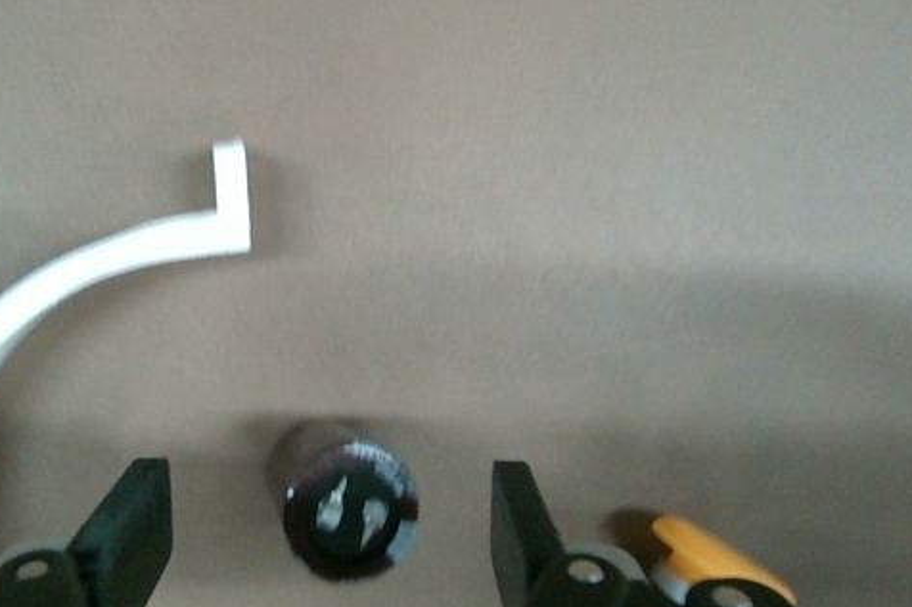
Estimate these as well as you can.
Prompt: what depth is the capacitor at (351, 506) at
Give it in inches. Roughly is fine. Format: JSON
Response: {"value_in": 6}

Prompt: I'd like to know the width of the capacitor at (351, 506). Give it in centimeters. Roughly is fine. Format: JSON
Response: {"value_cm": 3}

